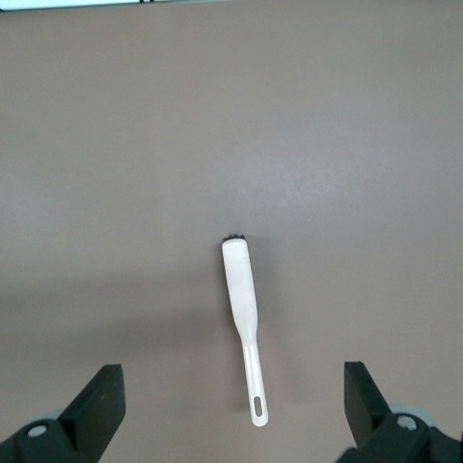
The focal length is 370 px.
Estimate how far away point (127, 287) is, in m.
0.608
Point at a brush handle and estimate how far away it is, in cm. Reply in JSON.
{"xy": [259, 415], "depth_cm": 56.8}
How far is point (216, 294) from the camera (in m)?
0.614
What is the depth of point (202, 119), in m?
0.596
